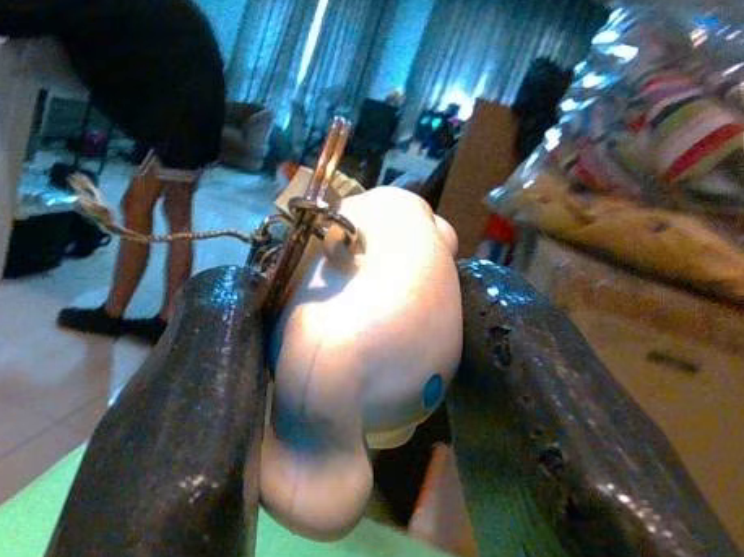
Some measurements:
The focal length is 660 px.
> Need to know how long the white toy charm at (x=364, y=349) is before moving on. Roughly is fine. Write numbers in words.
four centimetres
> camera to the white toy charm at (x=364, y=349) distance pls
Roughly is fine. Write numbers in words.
seven centimetres
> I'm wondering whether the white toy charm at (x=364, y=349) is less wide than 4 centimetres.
yes
